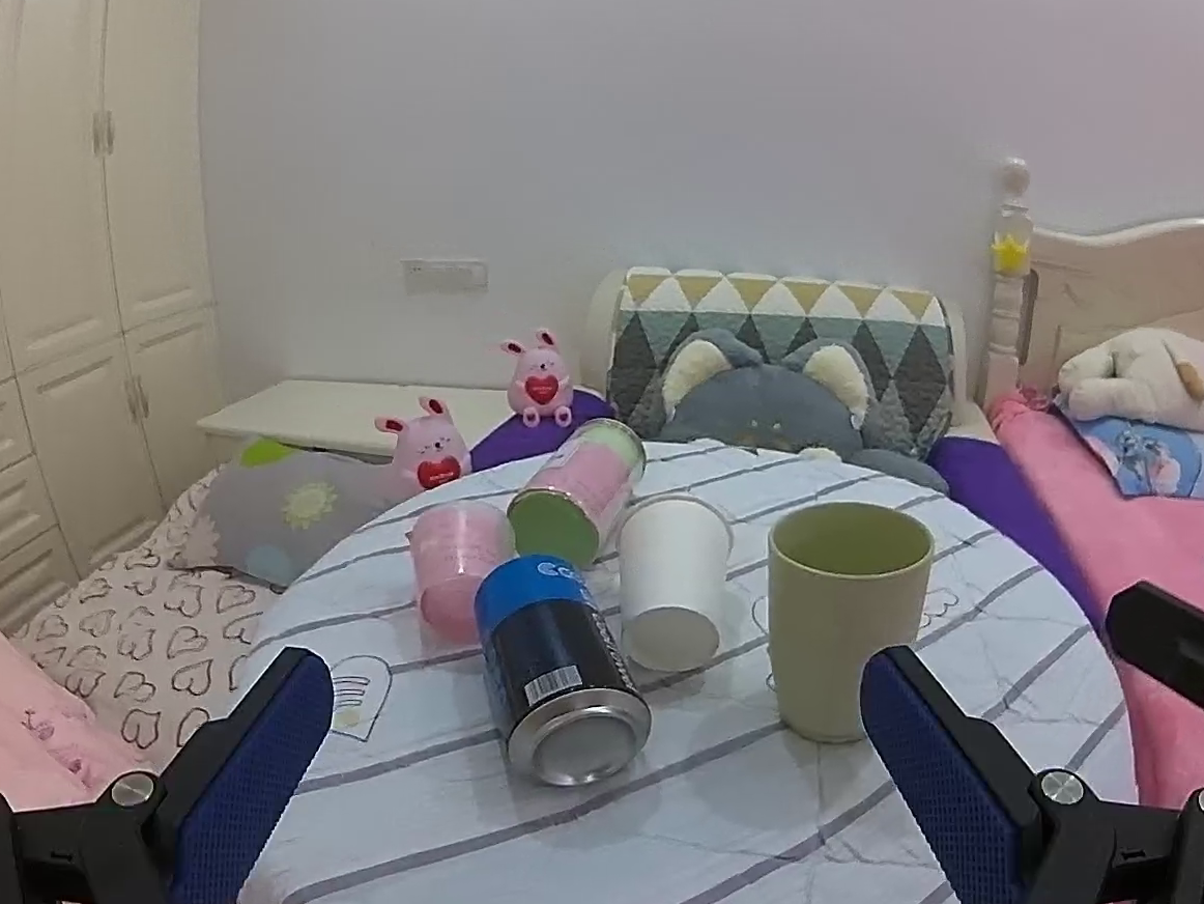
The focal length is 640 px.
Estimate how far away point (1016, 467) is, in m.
0.903
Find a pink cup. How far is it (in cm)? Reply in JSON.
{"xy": [459, 540], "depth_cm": 37.2}
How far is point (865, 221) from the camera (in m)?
1.142
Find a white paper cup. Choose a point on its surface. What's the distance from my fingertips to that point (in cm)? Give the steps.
Where the fingertips would meet: pixel (589, 635), depth ≈ 13.1 cm
White paper cup: pixel (671, 540), depth ≈ 35.6 cm
Ahead = object depth - fingertip depth = 35.6 - 13.1 = 22.5 cm
Right of the fingertips ≈ 4.6 cm
Down from the fingertips ≈ 0.5 cm
Distance = √(ahead² + right² + down²) = √(22.5² + 4.6² + 0.5²) = 23.0 cm
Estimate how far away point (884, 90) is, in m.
1.009
